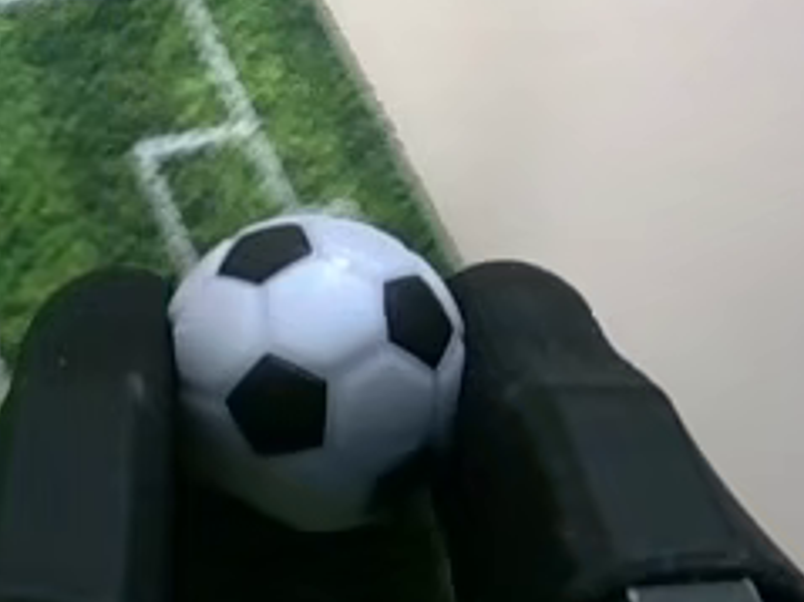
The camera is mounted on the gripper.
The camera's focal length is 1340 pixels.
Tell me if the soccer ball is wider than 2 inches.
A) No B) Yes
A
